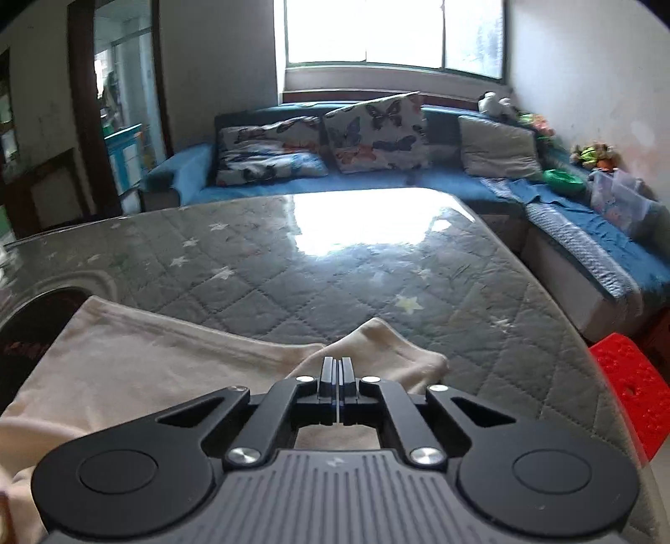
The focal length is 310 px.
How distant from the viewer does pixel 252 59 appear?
1.46 meters

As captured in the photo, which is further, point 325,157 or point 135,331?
point 325,157

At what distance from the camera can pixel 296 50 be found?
1.97 m

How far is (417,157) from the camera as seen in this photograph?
165.5 centimetres

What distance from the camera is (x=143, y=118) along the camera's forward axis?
9.943ft

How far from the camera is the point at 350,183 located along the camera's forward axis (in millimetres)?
1434

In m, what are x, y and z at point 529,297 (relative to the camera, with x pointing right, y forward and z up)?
(0.194, 0.269, -0.008)

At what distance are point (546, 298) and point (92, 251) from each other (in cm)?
60.8

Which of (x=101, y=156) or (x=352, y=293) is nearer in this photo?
(x=352, y=293)

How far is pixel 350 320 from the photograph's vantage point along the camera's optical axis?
0.25 meters

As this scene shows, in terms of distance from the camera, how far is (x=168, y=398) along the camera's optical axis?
0.594 ft

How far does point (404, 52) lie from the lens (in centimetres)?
200.4

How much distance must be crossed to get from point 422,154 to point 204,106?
1.40 m

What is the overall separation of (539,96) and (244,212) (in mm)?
2626

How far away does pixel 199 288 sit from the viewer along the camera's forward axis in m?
0.29

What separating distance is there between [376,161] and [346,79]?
104.3 centimetres

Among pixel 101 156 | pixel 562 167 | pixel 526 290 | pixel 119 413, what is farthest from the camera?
pixel 101 156

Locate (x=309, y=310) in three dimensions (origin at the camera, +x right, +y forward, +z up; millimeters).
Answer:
(-24, 264, -18)

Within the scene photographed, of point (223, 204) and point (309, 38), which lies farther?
point (309, 38)

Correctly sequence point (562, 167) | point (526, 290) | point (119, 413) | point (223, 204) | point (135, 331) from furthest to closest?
point (562, 167) > point (223, 204) > point (526, 290) > point (135, 331) > point (119, 413)

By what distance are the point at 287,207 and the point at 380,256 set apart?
0.596 feet

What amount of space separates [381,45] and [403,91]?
0.47m

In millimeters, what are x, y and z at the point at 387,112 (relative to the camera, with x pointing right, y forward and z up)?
(288, 1553, 1015)
